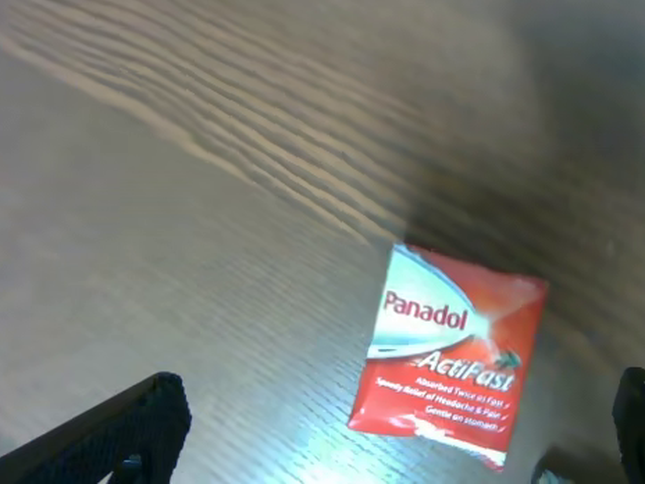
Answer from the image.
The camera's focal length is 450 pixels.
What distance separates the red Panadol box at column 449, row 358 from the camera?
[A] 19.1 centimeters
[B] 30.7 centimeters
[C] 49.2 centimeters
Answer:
A
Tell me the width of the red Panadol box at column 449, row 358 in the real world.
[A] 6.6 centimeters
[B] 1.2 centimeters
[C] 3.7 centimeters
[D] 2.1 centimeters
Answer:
A
